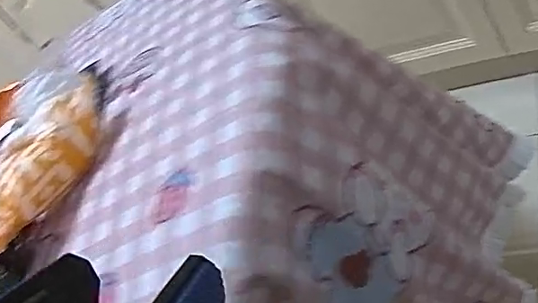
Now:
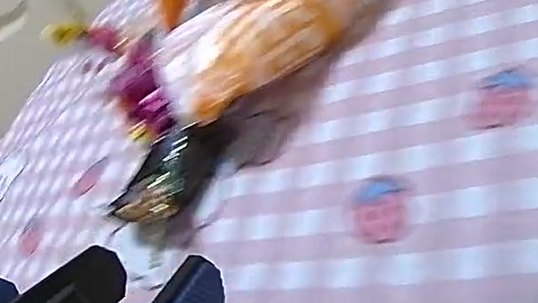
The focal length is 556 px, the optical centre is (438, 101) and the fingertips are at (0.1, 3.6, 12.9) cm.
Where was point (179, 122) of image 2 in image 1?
out of view
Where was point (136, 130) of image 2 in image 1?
out of view
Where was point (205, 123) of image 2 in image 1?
out of view
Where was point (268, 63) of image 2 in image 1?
[31, 199]
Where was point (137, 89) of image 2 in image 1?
out of view
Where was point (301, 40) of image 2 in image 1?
[55, 175]
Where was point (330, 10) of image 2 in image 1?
[74, 145]
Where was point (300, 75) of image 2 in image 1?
[68, 200]
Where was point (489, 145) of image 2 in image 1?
[161, 236]
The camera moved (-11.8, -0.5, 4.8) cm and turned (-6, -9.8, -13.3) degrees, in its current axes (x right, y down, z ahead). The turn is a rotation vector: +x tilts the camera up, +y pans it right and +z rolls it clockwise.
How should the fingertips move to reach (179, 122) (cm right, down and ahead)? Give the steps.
In image 1: out of view, so can't triangulate
Estimated depth ~ 26.6 cm
Right of the camera ~ -13.5 cm
Down from the camera ~ 1.1 cm
From the fingertips = (right, down, depth) - fingertips = (-13.5, 1.1, 26.6) - (0.1, 3.6, 12.9) = (-13.6, -2.5, 13.7) cm
Would the fingertips close on that exact spot? no
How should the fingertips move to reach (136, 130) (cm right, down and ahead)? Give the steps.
In image 1: out of view, so can't triangulate
Estimated depth ~ 29.4 cm
Right of the camera ~ -17.9 cm
Down from the camera ~ 1.7 cm
From the fingertips = (right, down, depth) - fingertips = (-17.9, 1.7, 29.4) - (0.1, 3.6, 12.9) = (-18.0, -1.9, 16.5) cm
Would the fingertips close on that exact spot? no
